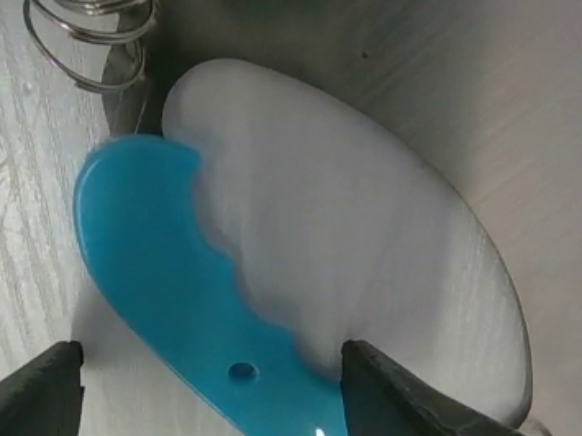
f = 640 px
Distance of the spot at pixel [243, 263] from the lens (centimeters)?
Around 14.1 centimeters
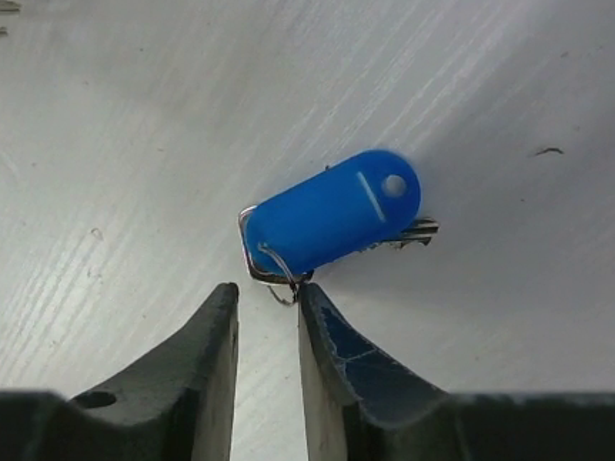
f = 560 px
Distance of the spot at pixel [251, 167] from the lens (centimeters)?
Around 14.6 centimeters
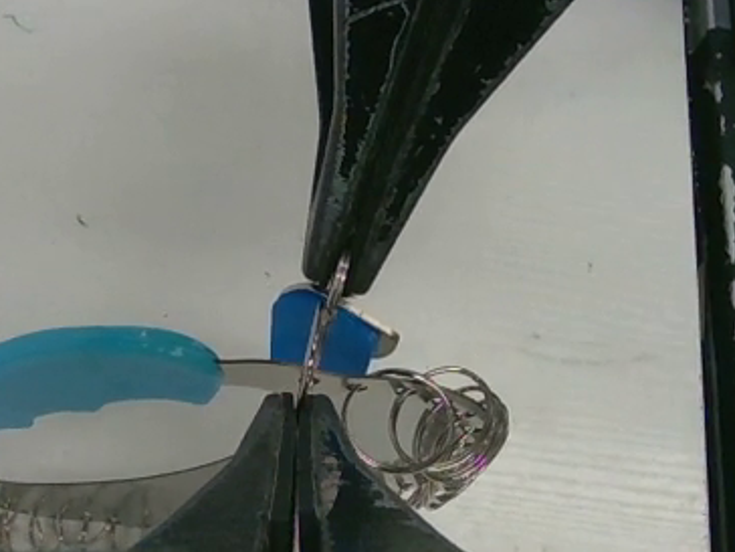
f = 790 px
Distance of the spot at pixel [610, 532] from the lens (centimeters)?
Around 27.9 centimeters
